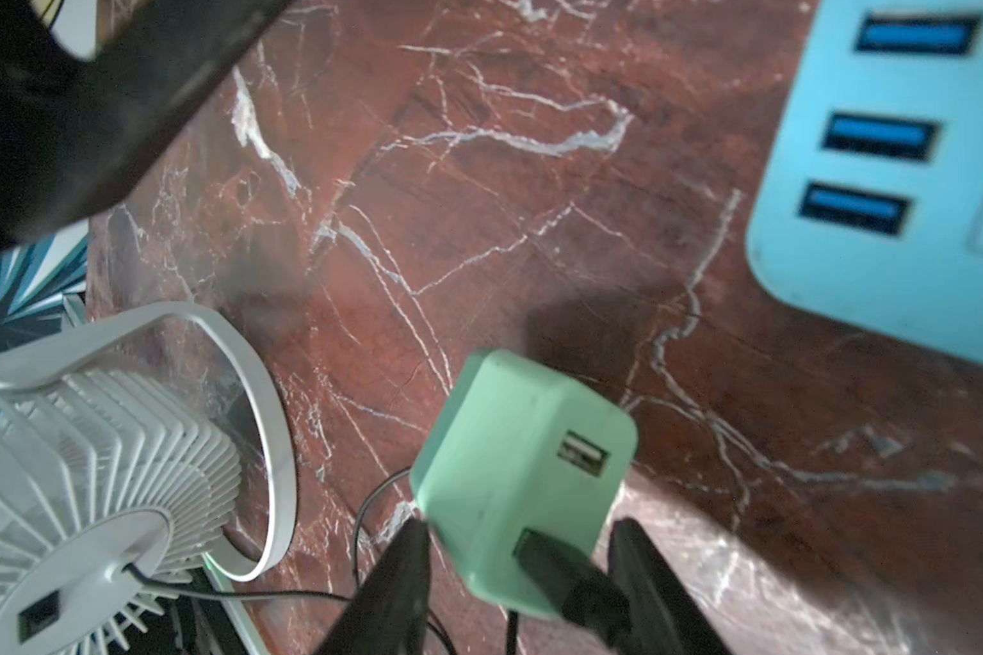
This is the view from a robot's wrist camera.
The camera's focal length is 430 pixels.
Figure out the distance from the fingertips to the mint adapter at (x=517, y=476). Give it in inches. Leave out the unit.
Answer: 0.8
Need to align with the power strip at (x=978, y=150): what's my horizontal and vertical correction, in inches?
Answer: right by 2.3 / up by 3.1
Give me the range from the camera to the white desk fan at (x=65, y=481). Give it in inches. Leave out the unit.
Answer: 5.9
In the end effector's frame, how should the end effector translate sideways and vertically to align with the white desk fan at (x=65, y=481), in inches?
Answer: left by 6.2 / down by 1.3
